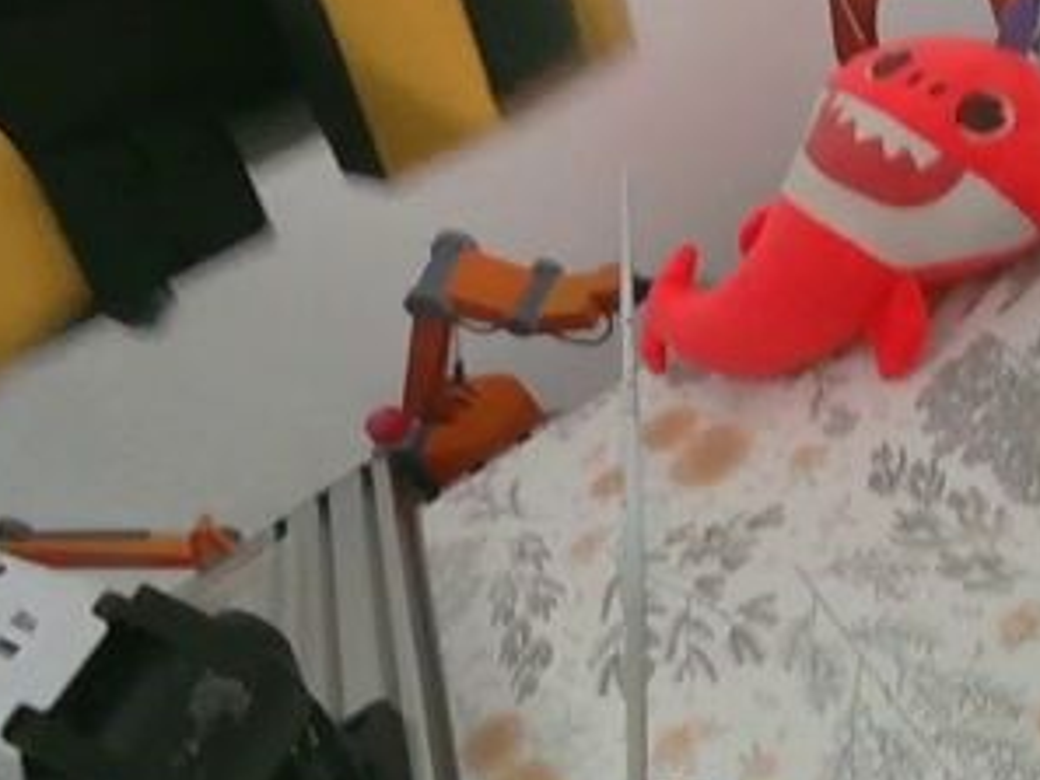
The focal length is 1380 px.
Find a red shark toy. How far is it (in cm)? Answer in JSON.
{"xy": [943, 162], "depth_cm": 56.9}
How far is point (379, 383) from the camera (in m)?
0.77
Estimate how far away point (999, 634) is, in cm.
46.1
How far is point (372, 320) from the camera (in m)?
0.76
